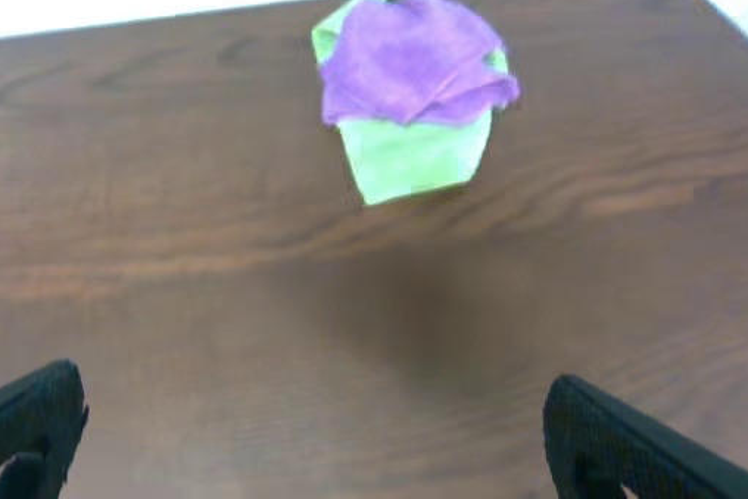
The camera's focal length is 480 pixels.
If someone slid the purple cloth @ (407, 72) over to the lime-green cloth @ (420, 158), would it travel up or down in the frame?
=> Down.
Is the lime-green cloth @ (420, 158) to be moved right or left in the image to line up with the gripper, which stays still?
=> Left.
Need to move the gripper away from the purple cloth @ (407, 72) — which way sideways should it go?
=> Left.
